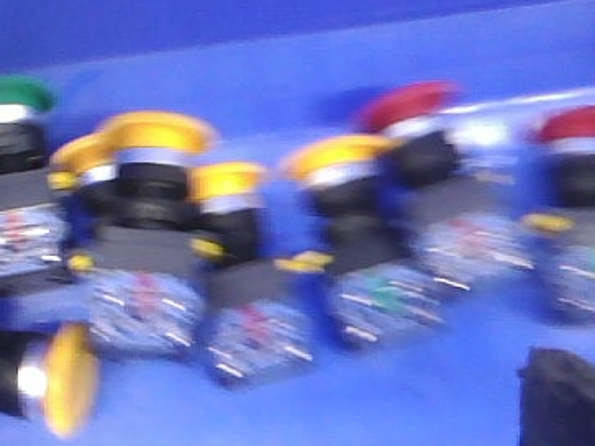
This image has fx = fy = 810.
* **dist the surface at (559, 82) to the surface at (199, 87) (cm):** 14.5
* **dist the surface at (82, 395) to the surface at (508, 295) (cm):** 15.9
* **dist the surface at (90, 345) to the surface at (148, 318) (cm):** 2.1
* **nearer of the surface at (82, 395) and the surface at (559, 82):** surface at (82, 395)
